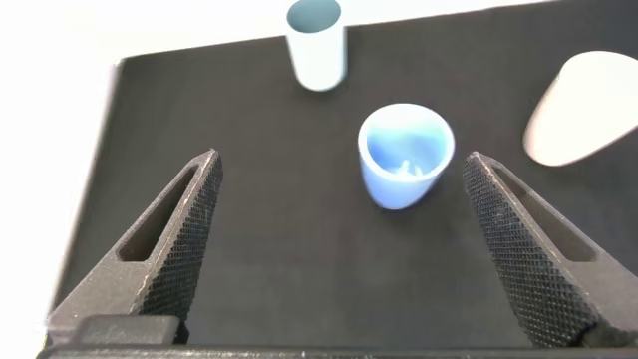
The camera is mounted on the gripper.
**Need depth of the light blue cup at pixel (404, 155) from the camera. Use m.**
0.344m

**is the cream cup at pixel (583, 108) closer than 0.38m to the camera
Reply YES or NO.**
YES

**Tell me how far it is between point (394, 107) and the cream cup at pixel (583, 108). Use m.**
0.163m

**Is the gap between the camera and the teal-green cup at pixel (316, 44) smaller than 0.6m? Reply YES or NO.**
YES

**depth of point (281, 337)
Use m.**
0.322m

